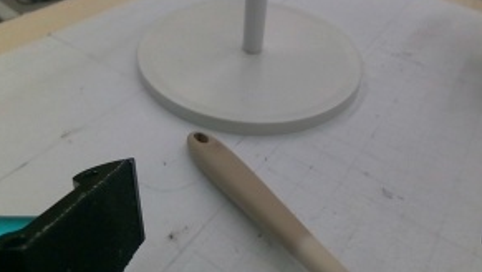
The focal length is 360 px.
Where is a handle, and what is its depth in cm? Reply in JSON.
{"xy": [216, 161], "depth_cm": 23.5}
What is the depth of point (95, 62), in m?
0.321
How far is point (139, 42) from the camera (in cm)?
35.0
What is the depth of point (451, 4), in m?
0.498
